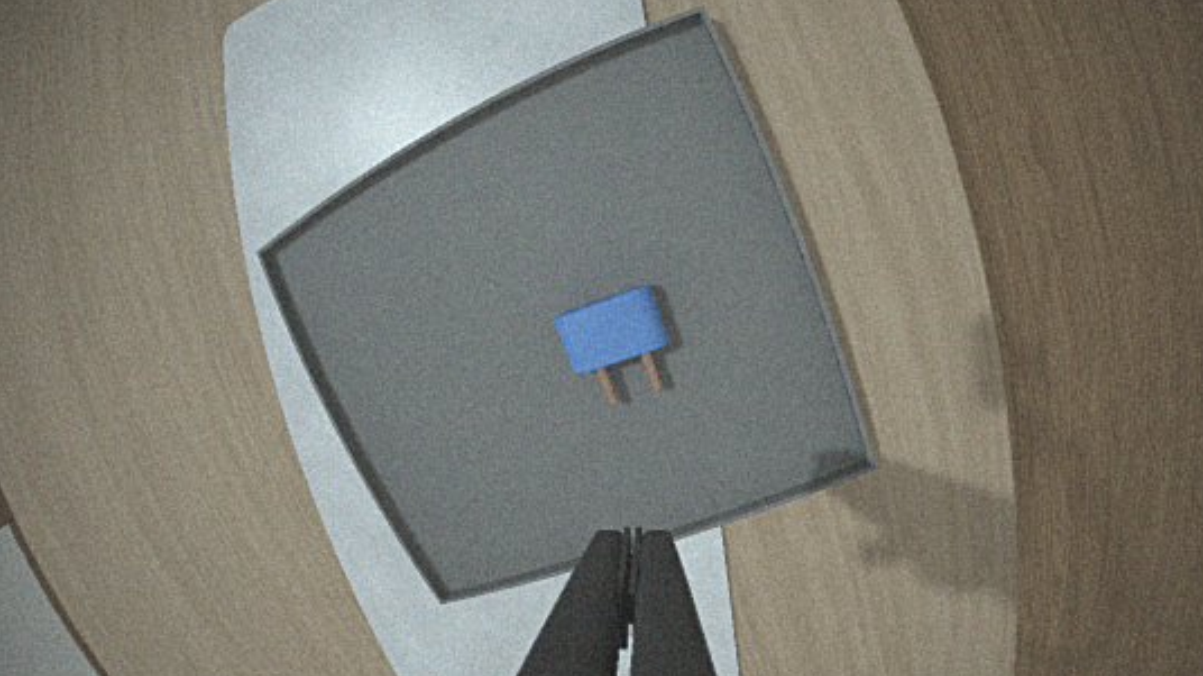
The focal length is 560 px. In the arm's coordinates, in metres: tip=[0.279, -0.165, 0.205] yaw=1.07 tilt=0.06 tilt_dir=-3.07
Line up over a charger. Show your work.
Charger: at (613, 335)
Going straight down, the gripper lands at: (661, 395)
Offset right in the image ≈ -0.017 m
Offset up in the image ≈ 0.028 m
Image right, in the arm's axes = (cos(yaw), sin(yaw)) = (cos(1.07), sin(1.07)) = (0.480, 0.877)
Image up, in the arm's axes = (-sin(yaw), cos(yaw)) = (-0.877, 0.480)
Move = offset right × image right + offset up × image up = -0.017 × (0.480, 0.877) + 0.028 × (-0.877, 0.480) = (-0.033, -0.001) m
New position = tip + move = (0.279, -0.165) + (-0.033, -0.001) = (0.246, -0.166) m
Distance to move = √((-0.033)² + (-0.001)²) = 0.033 m
Lined up before moving (within 0.02 m)? 0.033 ≥ 0.02, so no
